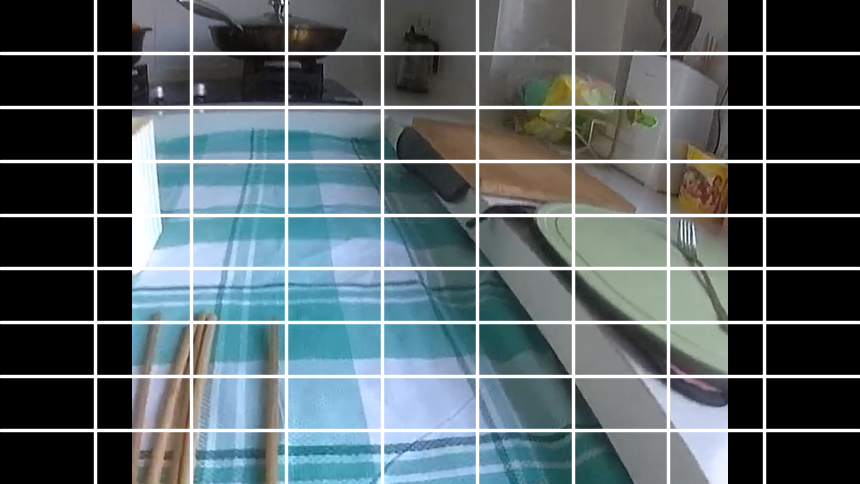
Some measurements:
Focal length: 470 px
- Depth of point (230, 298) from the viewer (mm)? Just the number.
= 346
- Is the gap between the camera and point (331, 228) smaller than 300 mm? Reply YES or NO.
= NO
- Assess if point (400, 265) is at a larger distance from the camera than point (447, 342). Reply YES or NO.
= YES
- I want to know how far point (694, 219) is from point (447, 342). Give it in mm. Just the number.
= 572
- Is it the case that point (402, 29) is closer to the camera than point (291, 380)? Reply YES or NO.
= NO
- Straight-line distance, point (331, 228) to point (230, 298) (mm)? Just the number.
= 160
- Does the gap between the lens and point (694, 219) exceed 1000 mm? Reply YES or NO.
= NO
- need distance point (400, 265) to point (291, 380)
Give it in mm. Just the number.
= 185
